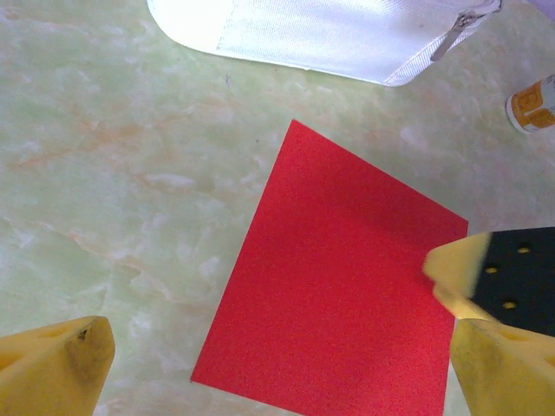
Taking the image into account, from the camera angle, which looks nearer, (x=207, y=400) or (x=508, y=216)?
(x=207, y=400)

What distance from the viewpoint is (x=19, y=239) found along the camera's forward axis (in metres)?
0.18

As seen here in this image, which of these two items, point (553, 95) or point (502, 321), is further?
point (553, 95)

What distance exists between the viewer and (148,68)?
23.4 cm

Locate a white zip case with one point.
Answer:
(329,35)

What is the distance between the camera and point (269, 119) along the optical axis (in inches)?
10.34

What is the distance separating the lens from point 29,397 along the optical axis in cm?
6.5

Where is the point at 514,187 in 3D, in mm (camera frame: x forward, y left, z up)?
(363, -255, 22)

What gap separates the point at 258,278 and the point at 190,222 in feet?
0.20

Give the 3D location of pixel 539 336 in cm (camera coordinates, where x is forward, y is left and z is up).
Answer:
(7.8, -6.0, -3.0)

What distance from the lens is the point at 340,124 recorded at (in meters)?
0.29

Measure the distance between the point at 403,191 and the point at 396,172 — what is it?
1.7 cm

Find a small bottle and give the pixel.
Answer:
(531,106)

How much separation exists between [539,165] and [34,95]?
489mm

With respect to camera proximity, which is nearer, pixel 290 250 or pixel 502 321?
pixel 502 321

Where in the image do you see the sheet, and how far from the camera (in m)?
[338, 287], 0.253 m

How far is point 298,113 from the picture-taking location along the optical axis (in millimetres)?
275

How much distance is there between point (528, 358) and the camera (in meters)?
0.07

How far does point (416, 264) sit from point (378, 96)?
0.15 metres

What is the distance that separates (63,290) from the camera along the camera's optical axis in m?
0.19
